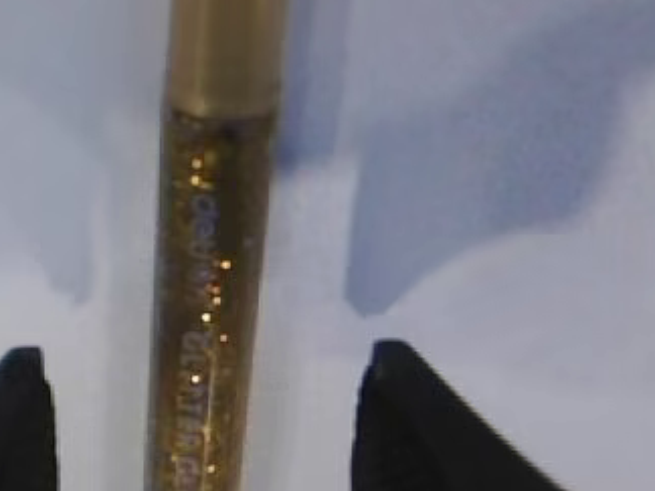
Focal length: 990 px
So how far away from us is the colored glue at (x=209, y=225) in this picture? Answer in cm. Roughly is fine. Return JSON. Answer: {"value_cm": 12}
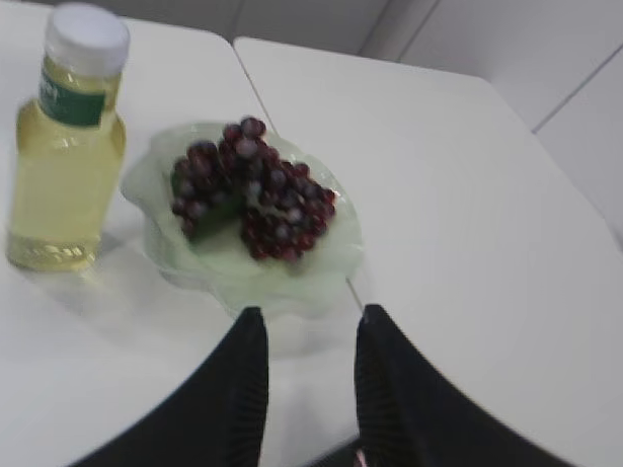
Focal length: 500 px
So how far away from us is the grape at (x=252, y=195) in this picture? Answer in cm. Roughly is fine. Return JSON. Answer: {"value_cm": 44}
